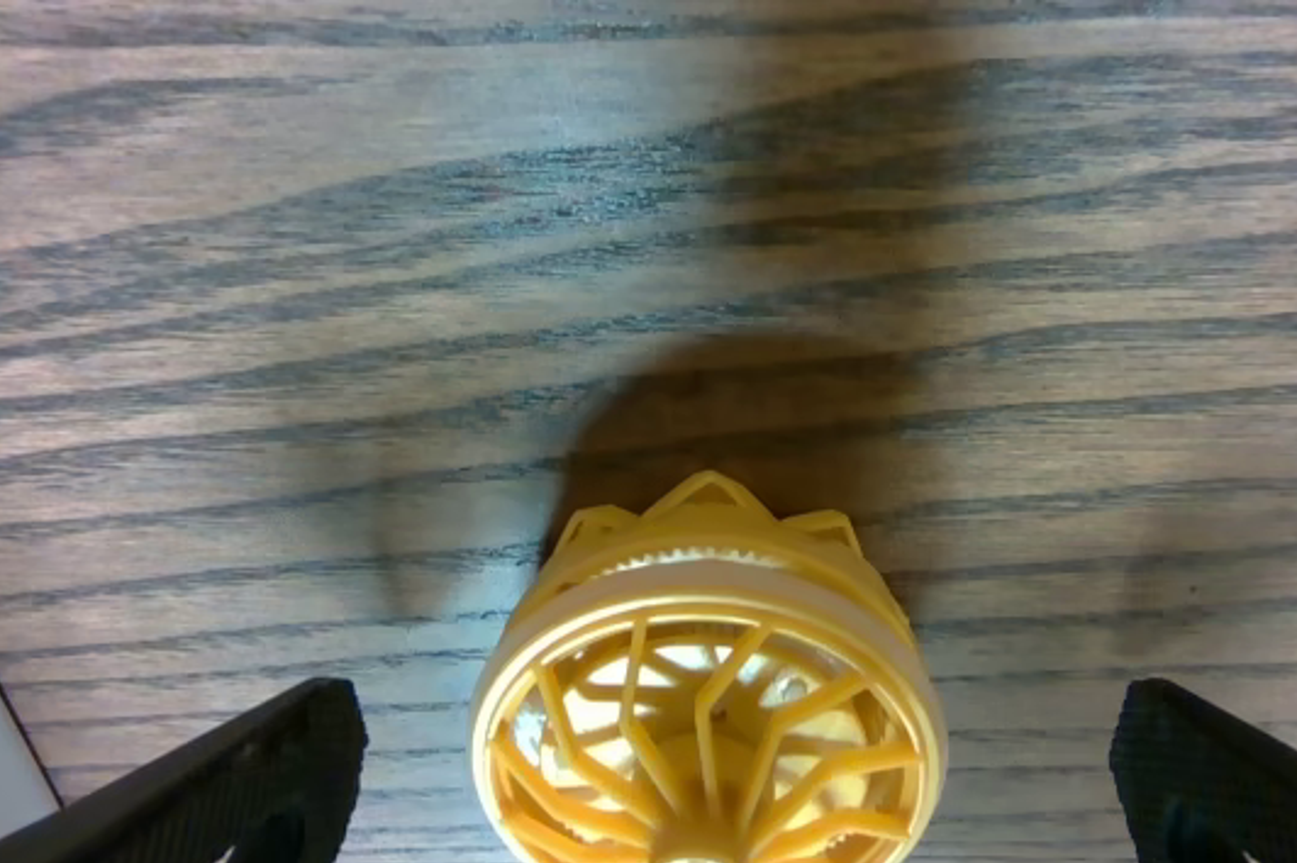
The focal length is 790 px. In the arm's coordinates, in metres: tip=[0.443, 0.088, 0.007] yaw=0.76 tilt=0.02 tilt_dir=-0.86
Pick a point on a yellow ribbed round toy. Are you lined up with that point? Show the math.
Yellow ribbed round toy: at (710, 742)
Where the gripper would land: (726, 650)
Gap right in the picture ~ -0.001 m
Gap up in the picture ~ 0.013 m (as if seen from straight overhead; perspective puts the point's pixel below the landing spot)
Picture right, in the arm's axes = (cos(yaw), sin(yaw)) = (cos(0.76), sin(0.76)) = (0.725, 0.689)
Picture up, in the arm's axes = (-sin(yaw), cos(yaw)) = (-0.689, 0.725)
Move = gap right * picture right + gap up * picture up = -0.001 * (0.725, 0.689) + 0.013 * (-0.689, 0.725) = (-0.010, 0.009) m
Goal = tip + move = (0.443, 0.088) + (-0.010, 0.009) = (0.433, 0.097) m
Length of the move = sqrt((-0.010)**2 + 0.009**2) = 0.013 m
Lined up (within 0.02 m)? 0.013 < 0.02, so yes
